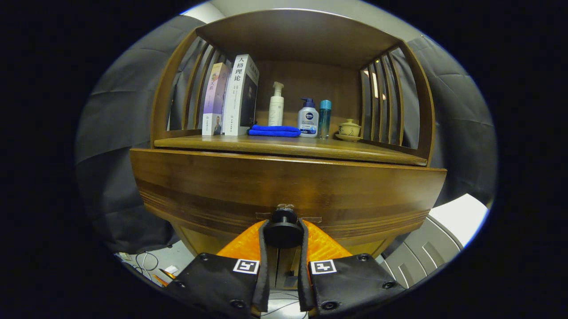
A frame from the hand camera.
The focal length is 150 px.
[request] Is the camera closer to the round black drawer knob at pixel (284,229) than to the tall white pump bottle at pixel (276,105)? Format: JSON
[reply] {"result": true}
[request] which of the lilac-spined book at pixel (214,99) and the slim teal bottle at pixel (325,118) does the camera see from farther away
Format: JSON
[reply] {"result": "slim teal bottle"}
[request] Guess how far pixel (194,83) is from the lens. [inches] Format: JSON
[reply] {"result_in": 11.1}
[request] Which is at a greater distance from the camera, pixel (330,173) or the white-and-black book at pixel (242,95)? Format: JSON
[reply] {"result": "white-and-black book at pixel (242,95)"}
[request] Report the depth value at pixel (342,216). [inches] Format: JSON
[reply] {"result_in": 6.3}
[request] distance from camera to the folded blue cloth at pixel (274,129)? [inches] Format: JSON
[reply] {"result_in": 14.3}
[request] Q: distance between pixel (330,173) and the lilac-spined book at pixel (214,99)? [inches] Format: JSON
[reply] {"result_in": 13.4}
